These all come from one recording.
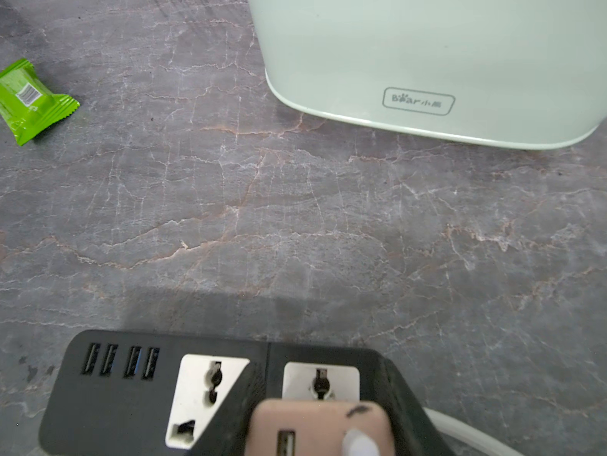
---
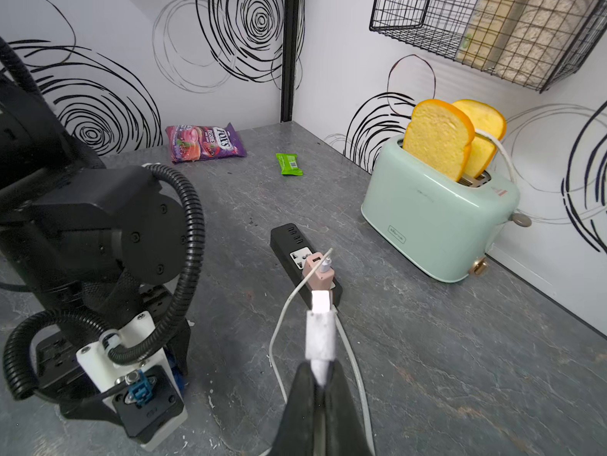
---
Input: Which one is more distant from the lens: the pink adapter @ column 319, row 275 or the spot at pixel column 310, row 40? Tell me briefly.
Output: It would be the spot at pixel column 310, row 40.
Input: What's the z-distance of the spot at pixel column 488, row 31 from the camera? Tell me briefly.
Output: It's 28.6 cm away.
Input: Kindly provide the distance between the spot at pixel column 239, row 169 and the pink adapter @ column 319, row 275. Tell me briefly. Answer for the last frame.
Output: About 38.9 cm.
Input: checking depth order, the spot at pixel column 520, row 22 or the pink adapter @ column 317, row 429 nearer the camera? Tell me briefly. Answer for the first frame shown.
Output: Should be the pink adapter @ column 317, row 429.
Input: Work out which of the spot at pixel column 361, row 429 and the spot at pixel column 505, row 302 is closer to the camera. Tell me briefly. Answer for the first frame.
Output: The spot at pixel column 361, row 429 is closest.
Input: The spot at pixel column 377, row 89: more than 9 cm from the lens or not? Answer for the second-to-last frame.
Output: yes
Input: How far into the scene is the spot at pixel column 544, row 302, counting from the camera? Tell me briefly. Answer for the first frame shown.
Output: I'd estimate 13.7 cm.
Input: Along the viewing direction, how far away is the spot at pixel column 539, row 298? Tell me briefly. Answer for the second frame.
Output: It's 44.1 cm away.
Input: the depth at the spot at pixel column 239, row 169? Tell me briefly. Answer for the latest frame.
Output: 62.7 cm, roughly.
